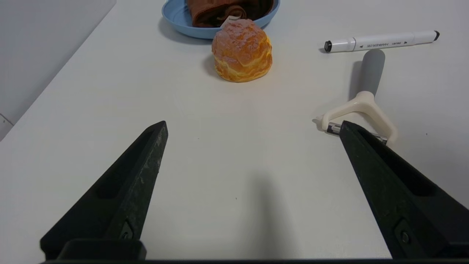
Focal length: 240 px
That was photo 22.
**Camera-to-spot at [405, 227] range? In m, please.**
Approximately 0.08 m.

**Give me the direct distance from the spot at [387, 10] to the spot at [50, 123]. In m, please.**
Approximately 0.53 m.

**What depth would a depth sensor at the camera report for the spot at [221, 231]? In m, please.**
Approximately 0.17 m.

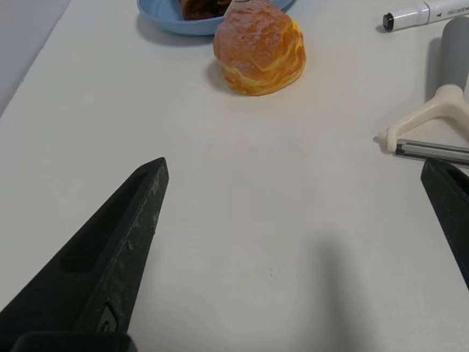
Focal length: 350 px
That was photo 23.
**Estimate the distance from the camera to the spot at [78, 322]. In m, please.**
Approximately 0.07 m.

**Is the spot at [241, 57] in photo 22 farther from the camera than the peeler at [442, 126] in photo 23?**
Yes.

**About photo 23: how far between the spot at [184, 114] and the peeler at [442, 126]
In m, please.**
Approximately 0.20 m.

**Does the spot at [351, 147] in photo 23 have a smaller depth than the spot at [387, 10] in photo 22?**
Yes.

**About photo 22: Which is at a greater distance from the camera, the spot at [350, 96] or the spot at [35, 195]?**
The spot at [350, 96].

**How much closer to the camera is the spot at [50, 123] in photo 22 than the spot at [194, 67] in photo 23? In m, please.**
0.08 m.

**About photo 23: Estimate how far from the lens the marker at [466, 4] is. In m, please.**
Approximately 0.28 m.

